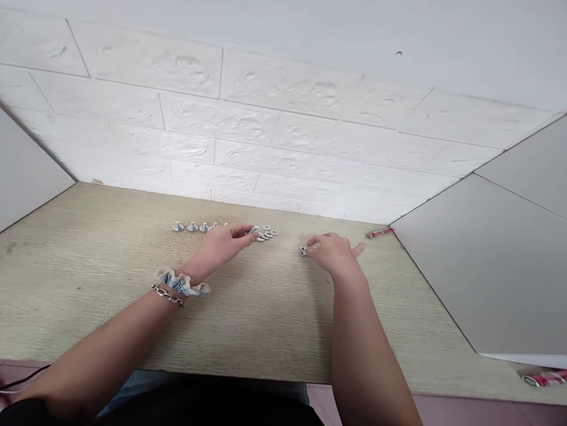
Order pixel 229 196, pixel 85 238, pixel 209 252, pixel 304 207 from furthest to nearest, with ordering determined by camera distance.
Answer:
pixel 304 207 → pixel 229 196 → pixel 85 238 → pixel 209 252

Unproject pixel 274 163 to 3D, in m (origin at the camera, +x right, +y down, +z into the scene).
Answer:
(-0.019, -0.136, 0.399)

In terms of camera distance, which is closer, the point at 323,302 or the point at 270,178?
the point at 323,302

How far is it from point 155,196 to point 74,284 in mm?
291

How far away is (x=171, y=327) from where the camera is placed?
0.763 feet

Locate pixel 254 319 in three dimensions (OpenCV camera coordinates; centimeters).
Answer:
(-4.4, 21.3, 28.2)

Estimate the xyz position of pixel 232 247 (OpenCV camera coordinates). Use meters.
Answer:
(-0.072, 0.064, 0.258)

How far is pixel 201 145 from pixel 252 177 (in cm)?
13.8

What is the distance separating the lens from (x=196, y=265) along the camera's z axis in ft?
0.73

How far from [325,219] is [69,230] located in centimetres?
59.7

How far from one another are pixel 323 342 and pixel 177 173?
49.1cm

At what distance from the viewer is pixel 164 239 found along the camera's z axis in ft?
1.11

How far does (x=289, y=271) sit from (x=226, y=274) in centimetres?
12.4

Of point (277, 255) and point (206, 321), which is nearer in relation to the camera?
point (206, 321)

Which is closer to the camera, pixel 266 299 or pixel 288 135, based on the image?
pixel 266 299

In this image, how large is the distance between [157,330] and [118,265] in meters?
0.17

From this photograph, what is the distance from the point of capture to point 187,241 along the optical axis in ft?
1.16

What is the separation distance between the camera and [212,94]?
27.7 centimetres

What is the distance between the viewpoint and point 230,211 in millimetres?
472

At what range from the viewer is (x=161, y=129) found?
31.0 centimetres

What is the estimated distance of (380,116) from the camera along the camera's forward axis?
34.3 cm

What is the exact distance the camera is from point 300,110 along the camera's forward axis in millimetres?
317

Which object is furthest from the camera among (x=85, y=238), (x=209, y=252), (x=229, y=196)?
(x=229, y=196)
